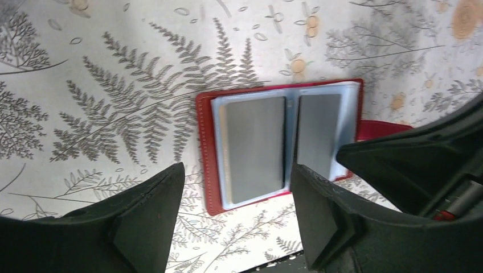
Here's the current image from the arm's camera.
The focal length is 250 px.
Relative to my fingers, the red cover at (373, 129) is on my right.
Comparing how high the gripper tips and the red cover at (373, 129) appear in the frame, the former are lower.
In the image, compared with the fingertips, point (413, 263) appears lower.
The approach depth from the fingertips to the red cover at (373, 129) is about 3.2 inches.
